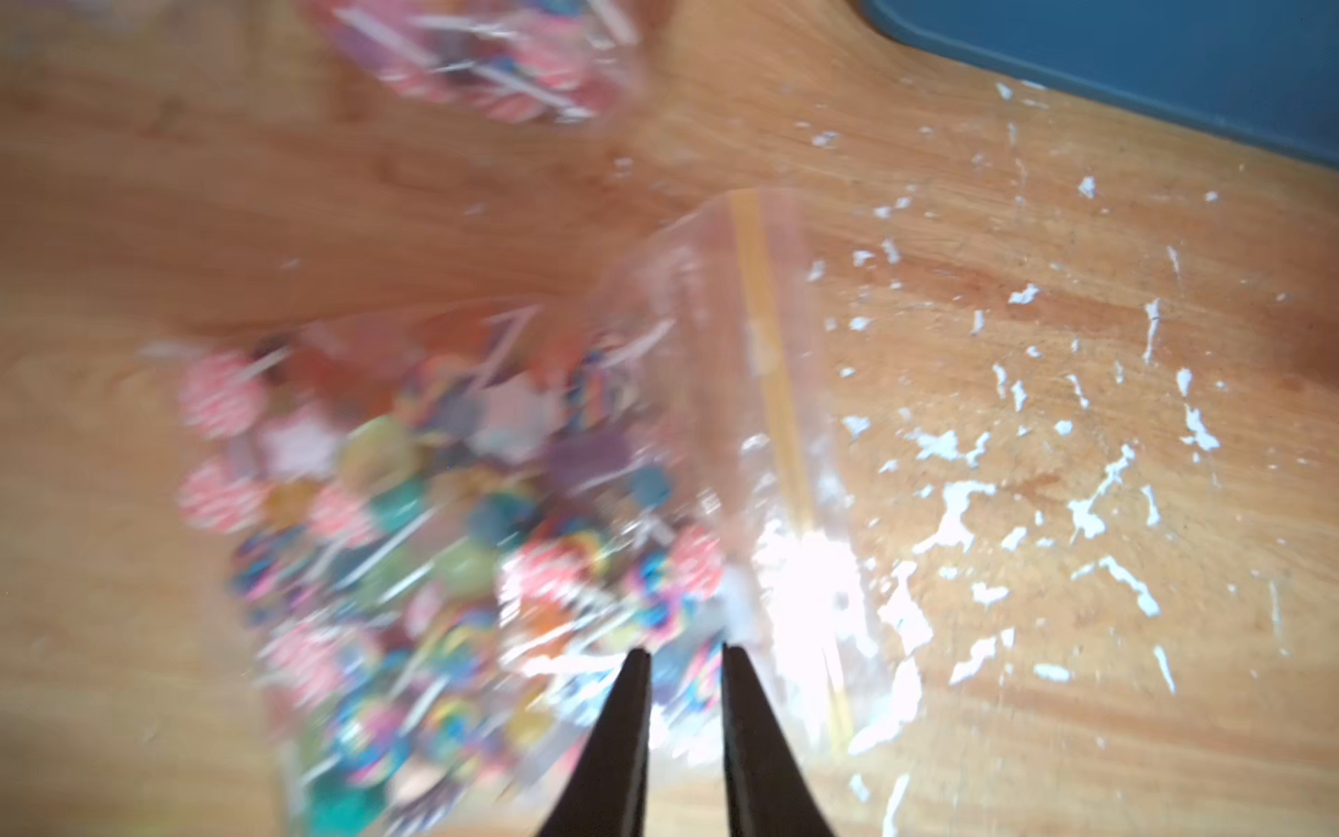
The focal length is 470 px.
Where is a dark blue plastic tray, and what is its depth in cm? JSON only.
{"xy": [1229, 68], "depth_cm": 17.2}
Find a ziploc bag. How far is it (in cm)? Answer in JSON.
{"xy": [425, 605], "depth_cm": 15.7}
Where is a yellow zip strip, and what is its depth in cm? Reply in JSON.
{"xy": [750, 234], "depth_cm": 16.9}
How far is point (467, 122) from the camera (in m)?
0.161
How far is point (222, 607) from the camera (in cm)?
16.5
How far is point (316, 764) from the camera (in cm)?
16.1
